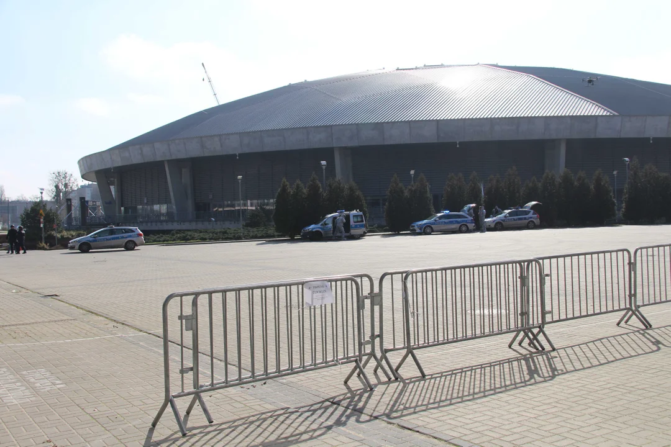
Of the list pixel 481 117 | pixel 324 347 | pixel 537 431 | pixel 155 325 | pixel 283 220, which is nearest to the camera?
pixel 537 431

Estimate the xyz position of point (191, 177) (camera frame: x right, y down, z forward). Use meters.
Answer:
(-14.51, -4.67, 62.91)

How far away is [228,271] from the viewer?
696 inches

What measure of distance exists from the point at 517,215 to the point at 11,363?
39132 mm

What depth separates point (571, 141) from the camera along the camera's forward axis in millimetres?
56156

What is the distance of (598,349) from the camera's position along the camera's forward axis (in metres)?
7.29

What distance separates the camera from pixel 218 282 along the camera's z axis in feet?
48.2

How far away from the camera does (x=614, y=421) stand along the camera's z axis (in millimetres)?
4855

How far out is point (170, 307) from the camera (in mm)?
10898

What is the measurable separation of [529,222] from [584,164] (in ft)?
58.0

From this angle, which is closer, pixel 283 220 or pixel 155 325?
pixel 155 325

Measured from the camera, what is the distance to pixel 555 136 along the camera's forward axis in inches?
2024

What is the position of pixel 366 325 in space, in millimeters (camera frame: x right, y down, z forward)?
(458, 1484, 9109)

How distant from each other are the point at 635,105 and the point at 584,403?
5619cm

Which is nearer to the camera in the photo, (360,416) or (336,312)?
(360,416)

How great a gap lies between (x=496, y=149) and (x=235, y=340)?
170 ft

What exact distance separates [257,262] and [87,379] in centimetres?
1437

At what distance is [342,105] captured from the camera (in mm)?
57375

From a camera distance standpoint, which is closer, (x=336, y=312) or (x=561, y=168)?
(x=336, y=312)

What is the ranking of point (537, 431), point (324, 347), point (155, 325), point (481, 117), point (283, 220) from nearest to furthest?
point (537, 431) < point (324, 347) < point (155, 325) < point (283, 220) < point (481, 117)

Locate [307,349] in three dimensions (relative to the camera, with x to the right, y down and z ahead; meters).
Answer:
(-0.34, 1.54, 7.63)

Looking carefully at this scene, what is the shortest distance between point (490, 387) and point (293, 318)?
4.33m

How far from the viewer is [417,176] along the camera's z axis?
186ft
